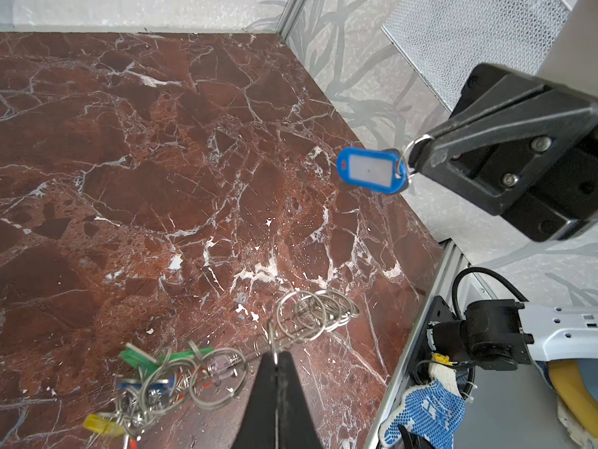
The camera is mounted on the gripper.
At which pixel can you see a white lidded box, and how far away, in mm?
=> not in frame
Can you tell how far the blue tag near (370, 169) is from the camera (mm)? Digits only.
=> 149
